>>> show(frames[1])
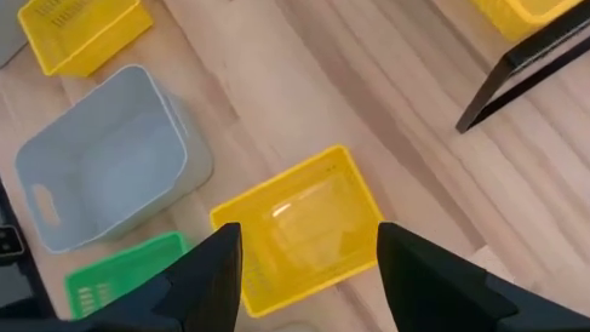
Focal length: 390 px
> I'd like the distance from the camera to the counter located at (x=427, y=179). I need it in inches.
16.0
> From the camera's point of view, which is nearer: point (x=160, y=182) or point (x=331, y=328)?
point (x=331, y=328)
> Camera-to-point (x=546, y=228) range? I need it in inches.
14.8
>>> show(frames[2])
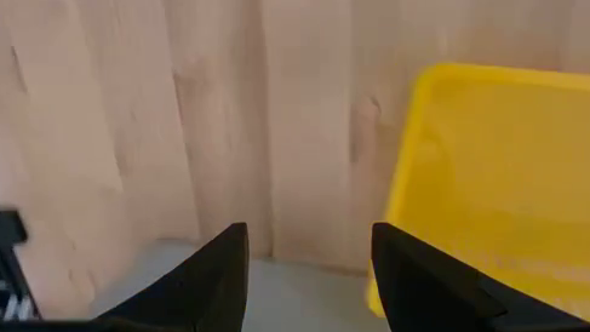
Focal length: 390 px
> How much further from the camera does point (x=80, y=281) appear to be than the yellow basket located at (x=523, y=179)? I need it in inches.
3.2
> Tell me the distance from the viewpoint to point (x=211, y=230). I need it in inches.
9.6
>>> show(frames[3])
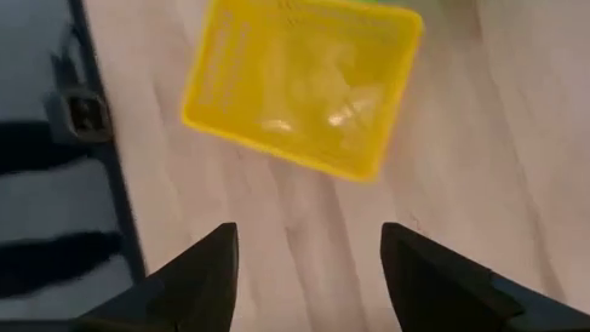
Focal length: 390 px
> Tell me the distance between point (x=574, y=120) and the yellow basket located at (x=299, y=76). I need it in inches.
7.9
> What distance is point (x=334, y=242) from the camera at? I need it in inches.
12.7
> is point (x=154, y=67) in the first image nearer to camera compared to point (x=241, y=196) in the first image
no
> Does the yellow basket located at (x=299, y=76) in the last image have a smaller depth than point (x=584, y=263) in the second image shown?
no
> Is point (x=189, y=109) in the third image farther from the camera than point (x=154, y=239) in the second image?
yes
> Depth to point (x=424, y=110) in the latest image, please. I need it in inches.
11.9
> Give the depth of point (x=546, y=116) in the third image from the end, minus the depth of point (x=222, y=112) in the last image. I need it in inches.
2.7
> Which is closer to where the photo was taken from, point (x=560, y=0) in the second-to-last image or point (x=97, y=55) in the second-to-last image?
point (x=560, y=0) in the second-to-last image
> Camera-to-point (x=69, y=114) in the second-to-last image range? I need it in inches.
8.8
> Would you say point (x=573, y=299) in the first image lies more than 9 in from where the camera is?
yes
